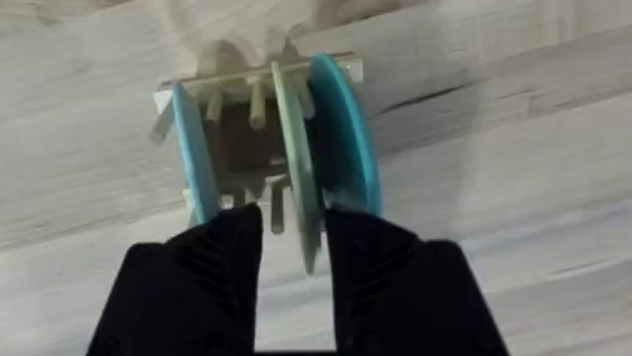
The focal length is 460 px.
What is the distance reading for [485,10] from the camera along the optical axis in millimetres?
281

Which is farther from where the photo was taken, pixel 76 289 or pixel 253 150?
pixel 76 289

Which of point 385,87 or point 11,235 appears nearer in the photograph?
point 385,87

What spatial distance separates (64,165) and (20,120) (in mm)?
39

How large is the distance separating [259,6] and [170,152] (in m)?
0.112

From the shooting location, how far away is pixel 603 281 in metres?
0.386

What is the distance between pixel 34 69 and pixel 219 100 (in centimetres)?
12.4

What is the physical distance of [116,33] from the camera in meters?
0.268

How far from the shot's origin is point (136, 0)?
0.262m

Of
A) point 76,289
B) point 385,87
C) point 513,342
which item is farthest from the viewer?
point 513,342

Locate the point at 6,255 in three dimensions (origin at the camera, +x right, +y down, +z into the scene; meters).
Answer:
(-0.232, 0.059, 0.331)

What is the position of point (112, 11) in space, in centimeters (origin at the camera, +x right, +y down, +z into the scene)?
(-11.9, -9.7, 26.3)

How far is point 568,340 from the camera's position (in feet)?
1.360

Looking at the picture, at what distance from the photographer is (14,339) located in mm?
367

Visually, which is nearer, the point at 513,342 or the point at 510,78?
the point at 510,78

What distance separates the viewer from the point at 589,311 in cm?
40.1

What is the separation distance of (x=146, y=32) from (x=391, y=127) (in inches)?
6.50

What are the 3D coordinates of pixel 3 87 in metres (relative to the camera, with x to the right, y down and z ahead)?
(-0.195, -0.057, 0.277)

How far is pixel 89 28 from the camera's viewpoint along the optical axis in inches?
10.47

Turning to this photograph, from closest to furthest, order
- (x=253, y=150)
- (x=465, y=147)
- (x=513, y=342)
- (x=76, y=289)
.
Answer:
1. (x=253, y=150)
2. (x=465, y=147)
3. (x=76, y=289)
4. (x=513, y=342)

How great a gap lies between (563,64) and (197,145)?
0.235 meters

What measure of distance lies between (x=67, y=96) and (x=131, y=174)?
6.4cm

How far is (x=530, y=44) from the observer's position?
293 mm
